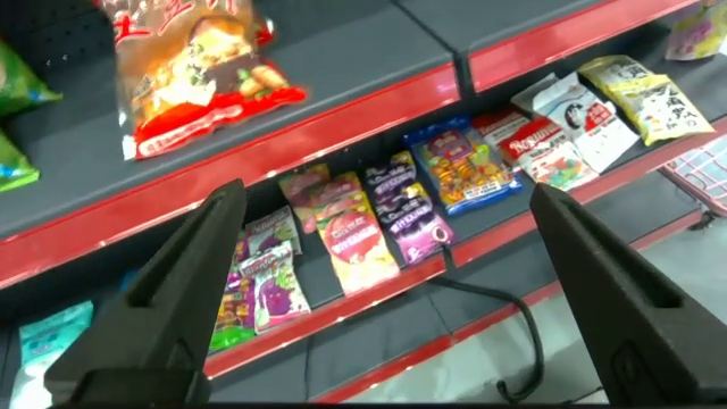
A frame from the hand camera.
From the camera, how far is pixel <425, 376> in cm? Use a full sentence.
The depth of pixel <425, 376> is 104.0 cm.
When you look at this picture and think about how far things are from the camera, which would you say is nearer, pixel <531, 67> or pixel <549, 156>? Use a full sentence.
Of pixel <531, 67> and pixel <549, 156>, the lower depth value goes to pixel <531, 67>.
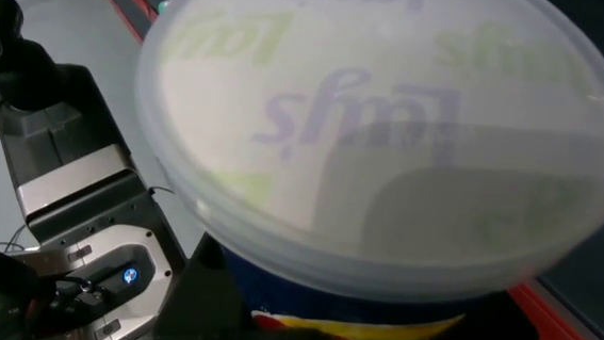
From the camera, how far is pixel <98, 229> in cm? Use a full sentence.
The depth of pixel <98, 229> is 49.3 cm.
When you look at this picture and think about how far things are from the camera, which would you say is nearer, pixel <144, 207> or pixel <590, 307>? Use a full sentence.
Of pixel <144, 207> and pixel <590, 307>, the lower depth value goes to pixel <590, 307>.
